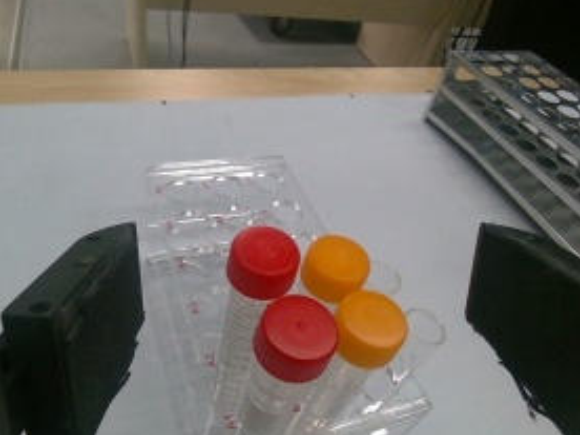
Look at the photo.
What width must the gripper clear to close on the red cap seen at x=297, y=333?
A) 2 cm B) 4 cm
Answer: A
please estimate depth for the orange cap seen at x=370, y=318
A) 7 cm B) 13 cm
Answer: B
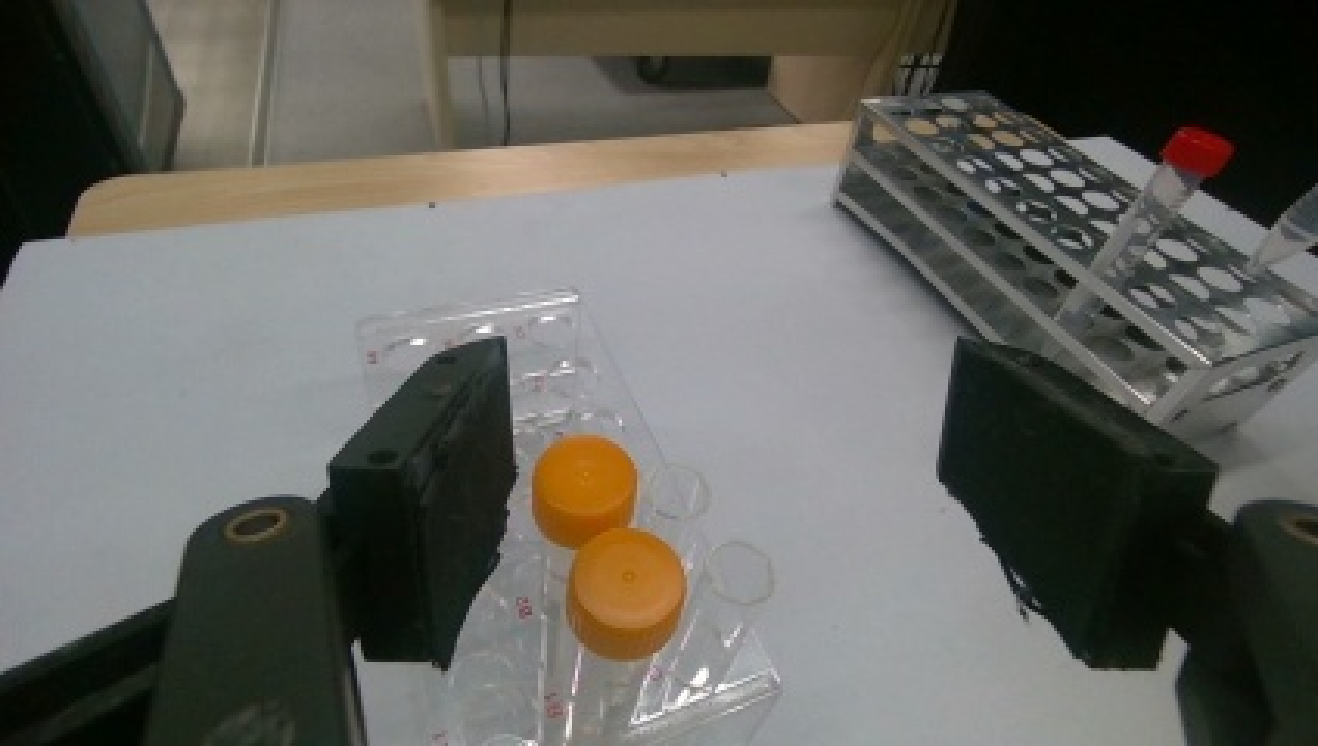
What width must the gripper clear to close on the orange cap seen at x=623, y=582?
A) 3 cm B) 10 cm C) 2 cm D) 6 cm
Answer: C
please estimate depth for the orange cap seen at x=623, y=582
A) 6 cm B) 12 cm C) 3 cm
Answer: B
